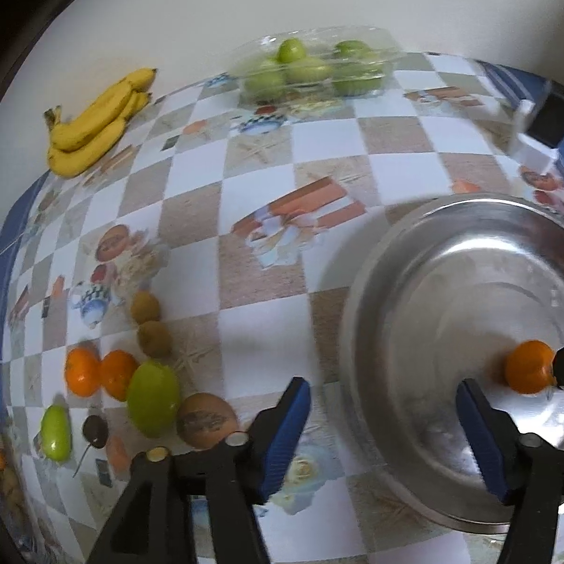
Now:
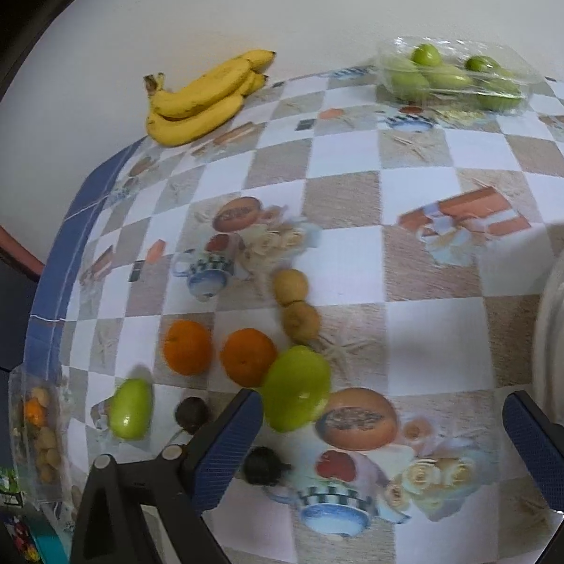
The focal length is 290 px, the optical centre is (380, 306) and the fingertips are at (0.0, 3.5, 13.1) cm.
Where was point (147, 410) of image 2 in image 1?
[67, 432]
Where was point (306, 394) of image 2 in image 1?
[154, 403]
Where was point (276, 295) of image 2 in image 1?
[135, 317]
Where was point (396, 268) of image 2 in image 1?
[227, 276]
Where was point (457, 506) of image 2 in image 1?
[308, 500]
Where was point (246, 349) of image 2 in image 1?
[114, 369]
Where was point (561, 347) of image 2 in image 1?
[397, 335]
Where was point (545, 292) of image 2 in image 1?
[355, 280]
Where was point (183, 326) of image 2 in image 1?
[74, 354]
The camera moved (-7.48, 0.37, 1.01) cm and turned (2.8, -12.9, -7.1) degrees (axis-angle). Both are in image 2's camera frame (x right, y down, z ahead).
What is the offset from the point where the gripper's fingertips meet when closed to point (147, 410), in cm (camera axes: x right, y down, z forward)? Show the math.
Match in image 1: (67, 432)
Lens distortion: too large to triangulate
Estimated depth ≈ 16.6 cm
Right of the camera ≈ -18.8 cm
Down from the camera ≈ 8.4 cm
From the fingertips = (right, down, depth) - fingertips = (-18.8, 8.4, 16.6) - (0.0, 3.5, 13.1) = (-18.8, 4.9, 3.5) cm
Between the fingers? no
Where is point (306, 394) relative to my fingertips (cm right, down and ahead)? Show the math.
Match in image 1: (154, 403)
Lens distortion: too large to triangulate
Estimated depth ≈ 14.7 cm
Right of the camera ≈ -4.0 cm
Down from the camera ≈ 4.7 cm
From the fingertips = (right, down, depth) - fingertips = (-4.0, 4.7, 14.7) - (0.0, 3.5, 13.1) = (-4.0, 1.2, 1.6) cm
Between the fingers? maybe
